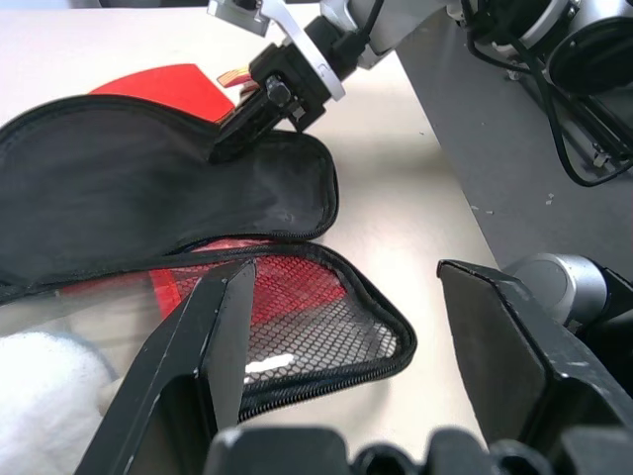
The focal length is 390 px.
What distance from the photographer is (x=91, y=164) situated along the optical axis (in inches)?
10.93

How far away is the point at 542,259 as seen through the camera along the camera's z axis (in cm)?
35.8

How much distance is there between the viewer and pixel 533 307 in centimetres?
7.1

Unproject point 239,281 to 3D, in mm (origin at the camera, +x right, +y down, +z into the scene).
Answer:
(-17, 9, 84)

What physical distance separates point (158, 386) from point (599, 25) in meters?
0.325

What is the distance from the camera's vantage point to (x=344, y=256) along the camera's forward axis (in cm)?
27.0

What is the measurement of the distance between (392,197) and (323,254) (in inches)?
3.81

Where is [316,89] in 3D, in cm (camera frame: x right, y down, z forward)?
(0.0, -10.2, 26.4)

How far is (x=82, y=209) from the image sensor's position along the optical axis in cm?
26.0

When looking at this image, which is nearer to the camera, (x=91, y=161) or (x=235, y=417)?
(x=235, y=417)

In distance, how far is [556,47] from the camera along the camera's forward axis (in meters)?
0.272

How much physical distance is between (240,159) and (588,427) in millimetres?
284

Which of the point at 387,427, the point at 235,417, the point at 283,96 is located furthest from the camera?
the point at 283,96

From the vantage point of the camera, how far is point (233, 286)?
0.080m

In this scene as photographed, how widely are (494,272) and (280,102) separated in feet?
0.710

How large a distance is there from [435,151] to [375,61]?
0.108 metres

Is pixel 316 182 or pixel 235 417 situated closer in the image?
pixel 235 417

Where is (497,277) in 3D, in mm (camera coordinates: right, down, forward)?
(38, 8, 81)

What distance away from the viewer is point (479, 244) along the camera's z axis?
11.26 inches

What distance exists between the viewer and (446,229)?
292mm

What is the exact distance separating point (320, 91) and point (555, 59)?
0.165m

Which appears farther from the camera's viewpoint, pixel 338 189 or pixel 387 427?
pixel 338 189

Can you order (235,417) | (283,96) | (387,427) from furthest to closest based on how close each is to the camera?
(283,96) > (387,427) > (235,417)
